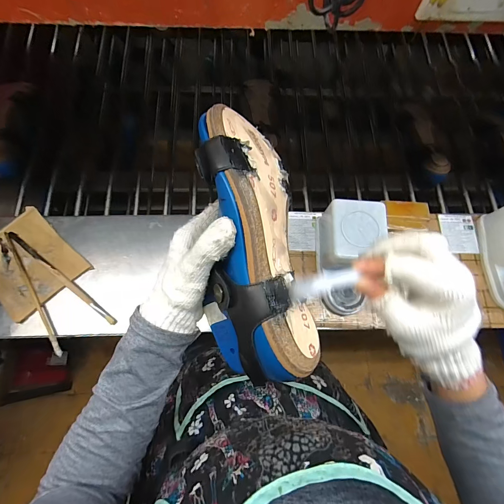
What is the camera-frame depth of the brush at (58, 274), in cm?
55.0
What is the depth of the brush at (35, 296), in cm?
54.4
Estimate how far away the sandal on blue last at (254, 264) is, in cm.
26.3
